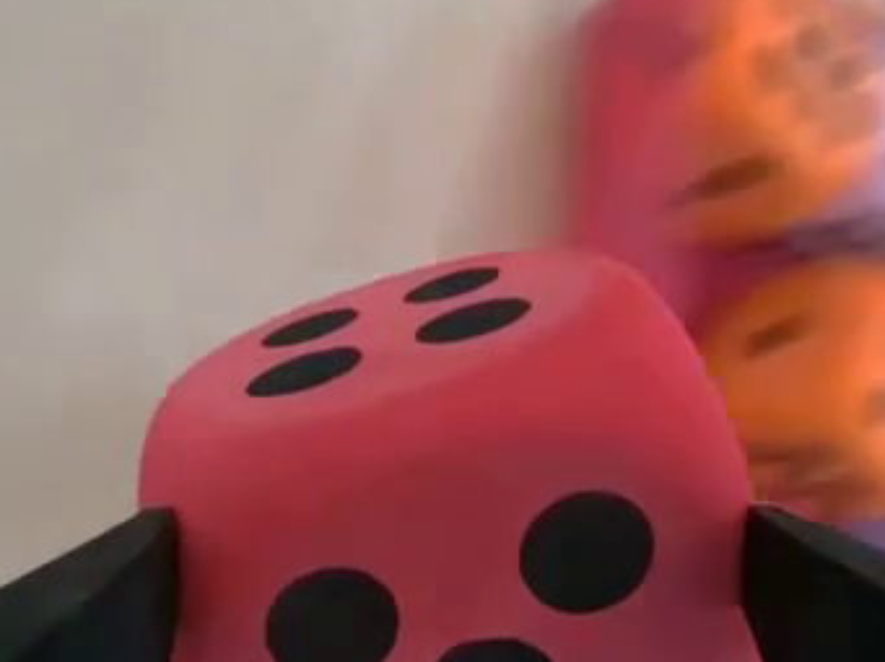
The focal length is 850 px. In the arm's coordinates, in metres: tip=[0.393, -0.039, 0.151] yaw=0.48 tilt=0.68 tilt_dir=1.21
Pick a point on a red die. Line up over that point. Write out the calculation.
Red die: at (458, 564)
Going straight down, the gripper lands at: (472, 545)
Gap right in the picture ≈ -0.006 m
Gap up in the picture ≈ -0.001 m
Picture right, in the arm's axes = (cos(yaw), sin(yaw)) = (cos(0.48), sin(0.48)) = (0.887, 0.462)
Picture up, in the arm's axes = (-sin(yaw), cos(yaw)) = (-0.462, 0.887)
Move = gap right * picture right + gap up * picture up = -0.006 * (0.887, 0.462) + (-0.001) * (-0.462, 0.887) = (-0.005, -0.004) m
Goal = tip + move = (0.393, -0.039) + (-0.005, -0.004) = (0.388, -0.043) m
Length of the move = sqrt((-0.005)^2 + (-0.004)^2) = 0.006 m
Lined up already (within 0.02 m)? 0.006 < 0.02, so yes
